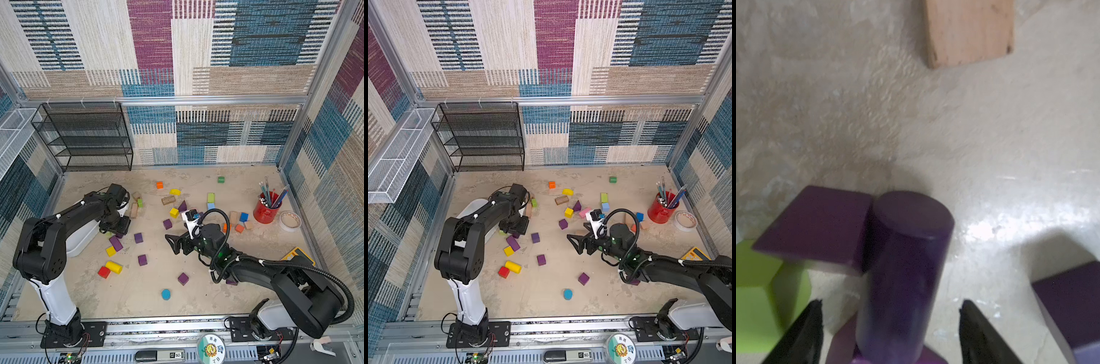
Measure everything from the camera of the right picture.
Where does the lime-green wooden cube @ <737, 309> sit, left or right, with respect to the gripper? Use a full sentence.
To grasp the lime-green wooden cube @ <737, 309>, the jaws have to slide left.

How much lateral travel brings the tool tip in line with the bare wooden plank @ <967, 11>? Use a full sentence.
The side-to-side move that centers the gripper on the bare wooden plank @ <967, 11> is 0.02 m right.

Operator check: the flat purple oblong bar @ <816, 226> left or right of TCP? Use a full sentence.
To center on the flat purple oblong bar @ <816, 226>, the arm must translate left.

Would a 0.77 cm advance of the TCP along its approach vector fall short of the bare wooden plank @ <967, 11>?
yes

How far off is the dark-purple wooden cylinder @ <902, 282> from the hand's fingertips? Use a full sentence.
The distance separating the dark-purple wooden cylinder @ <902, 282> from the fingertips is 0.02 m.

